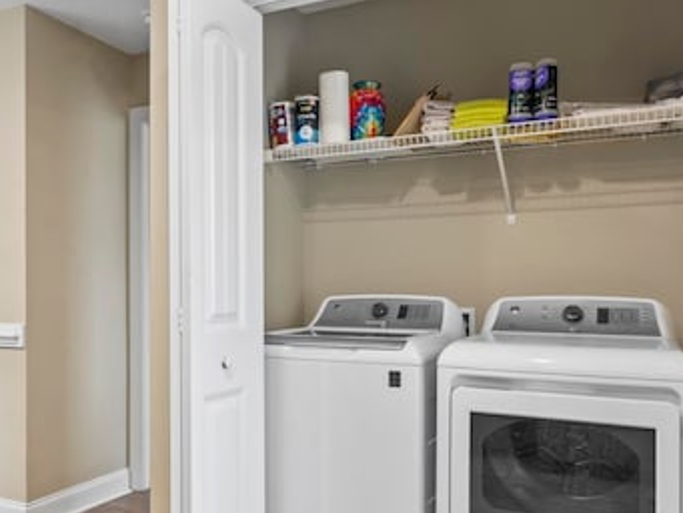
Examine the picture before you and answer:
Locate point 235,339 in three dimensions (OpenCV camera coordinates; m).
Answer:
(-0.33, 0.26, 1.99)

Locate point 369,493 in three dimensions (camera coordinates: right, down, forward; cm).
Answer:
(9, 74, 201)

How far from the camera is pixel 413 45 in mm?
2759

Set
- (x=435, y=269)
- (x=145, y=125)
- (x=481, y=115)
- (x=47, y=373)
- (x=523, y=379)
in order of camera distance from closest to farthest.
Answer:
(x=523, y=379) → (x=481, y=115) → (x=435, y=269) → (x=47, y=373) → (x=145, y=125)

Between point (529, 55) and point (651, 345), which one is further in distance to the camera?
point (529, 55)

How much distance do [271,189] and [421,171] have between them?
1.99ft

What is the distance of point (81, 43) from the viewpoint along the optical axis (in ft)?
11.3

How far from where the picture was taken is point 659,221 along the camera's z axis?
7.56ft

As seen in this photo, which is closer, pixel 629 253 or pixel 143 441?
pixel 629 253

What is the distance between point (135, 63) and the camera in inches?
147

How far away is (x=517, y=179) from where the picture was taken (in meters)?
2.50

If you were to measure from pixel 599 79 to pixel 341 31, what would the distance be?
1073 mm

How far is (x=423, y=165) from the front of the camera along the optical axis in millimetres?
2658

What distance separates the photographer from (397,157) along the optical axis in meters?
2.64

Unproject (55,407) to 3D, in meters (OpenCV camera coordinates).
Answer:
(-1.41, 0.75, 3.14)

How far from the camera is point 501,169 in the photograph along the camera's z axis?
2.28 metres

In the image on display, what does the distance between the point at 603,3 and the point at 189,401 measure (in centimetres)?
201

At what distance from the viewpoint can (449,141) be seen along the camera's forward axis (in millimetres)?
2212

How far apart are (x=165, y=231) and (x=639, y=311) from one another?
160 centimetres

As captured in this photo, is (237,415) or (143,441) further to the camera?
(143,441)

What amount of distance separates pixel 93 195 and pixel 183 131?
1.85 metres

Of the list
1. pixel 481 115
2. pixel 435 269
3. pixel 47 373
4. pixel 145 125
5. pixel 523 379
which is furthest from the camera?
pixel 145 125

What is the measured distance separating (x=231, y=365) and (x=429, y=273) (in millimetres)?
996
